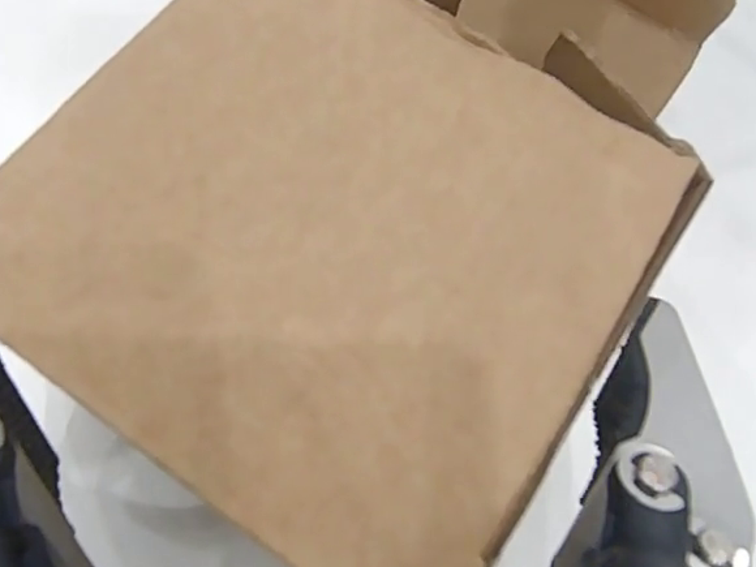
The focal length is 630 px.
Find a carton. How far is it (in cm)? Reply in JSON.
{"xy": [321, 280], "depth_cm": 8.2}
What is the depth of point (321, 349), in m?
0.080
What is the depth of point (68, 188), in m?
0.083
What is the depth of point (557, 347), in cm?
8.5
